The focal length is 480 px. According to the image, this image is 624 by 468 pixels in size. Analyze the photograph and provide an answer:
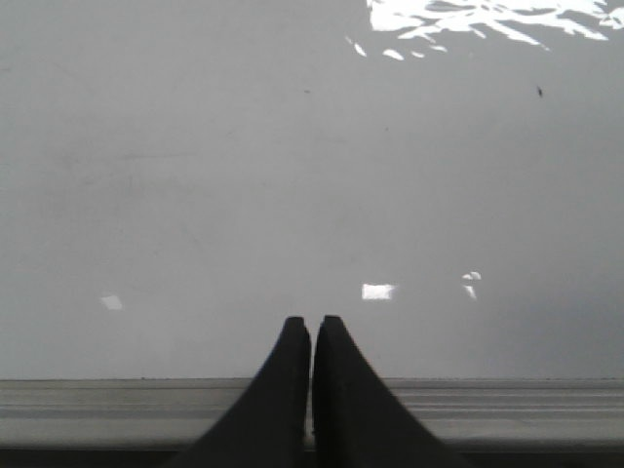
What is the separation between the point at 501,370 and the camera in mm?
161

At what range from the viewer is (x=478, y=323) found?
0.164 meters

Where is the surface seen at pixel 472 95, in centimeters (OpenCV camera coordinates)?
(5.7, -4.3, 17.2)

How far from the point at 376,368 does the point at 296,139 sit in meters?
0.084

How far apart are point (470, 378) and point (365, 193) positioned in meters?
0.072

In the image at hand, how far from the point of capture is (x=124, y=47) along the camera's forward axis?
17.8 cm

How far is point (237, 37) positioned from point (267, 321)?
10.3 cm

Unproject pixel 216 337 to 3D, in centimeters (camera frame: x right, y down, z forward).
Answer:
(-3.3, 4.2, 16.5)

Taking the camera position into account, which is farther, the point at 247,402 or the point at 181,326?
the point at 181,326

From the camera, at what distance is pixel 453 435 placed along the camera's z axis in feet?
0.470

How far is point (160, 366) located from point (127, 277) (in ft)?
0.107

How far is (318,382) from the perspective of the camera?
0.097 m

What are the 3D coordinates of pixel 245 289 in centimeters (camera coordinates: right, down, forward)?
(-2.4, 2.6, 16.8)

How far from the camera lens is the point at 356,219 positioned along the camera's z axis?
0.169 meters

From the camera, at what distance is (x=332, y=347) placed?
0.095 meters

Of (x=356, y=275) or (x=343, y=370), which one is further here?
(x=356, y=275)

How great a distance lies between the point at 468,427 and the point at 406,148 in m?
0.091

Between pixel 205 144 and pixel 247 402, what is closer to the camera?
pixel 247 402

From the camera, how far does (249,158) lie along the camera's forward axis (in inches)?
6.80

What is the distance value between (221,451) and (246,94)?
0.443 ft

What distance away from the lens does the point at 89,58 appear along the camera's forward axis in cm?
17.8
